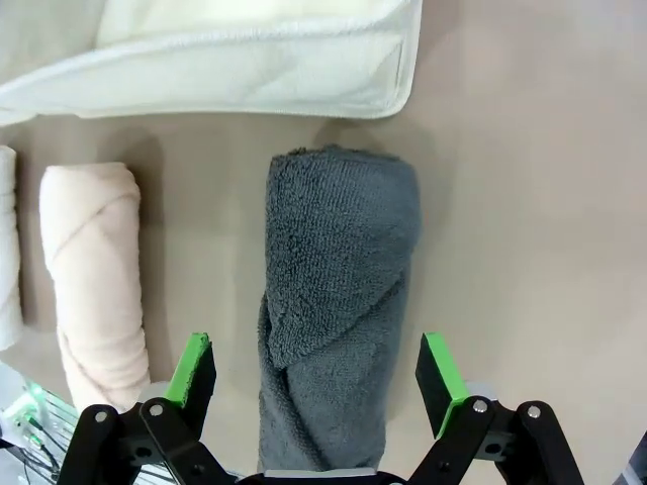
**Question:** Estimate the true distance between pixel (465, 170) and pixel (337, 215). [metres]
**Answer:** I get 0.105 m.

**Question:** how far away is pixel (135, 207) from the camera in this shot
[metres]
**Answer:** Around 0.237 m.

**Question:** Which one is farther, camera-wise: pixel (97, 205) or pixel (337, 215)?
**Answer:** Pixel (97, 205), it's more distant.

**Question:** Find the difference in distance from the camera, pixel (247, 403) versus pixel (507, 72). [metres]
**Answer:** About 0.082 m further away.

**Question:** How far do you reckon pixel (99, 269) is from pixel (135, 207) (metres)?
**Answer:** About 0.052 m.

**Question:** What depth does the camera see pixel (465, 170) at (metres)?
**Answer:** About 0.211 m from the camera.

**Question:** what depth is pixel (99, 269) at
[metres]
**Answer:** 0.212 m, roughly.

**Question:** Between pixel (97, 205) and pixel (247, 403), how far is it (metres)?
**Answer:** Just about 0.188 m.

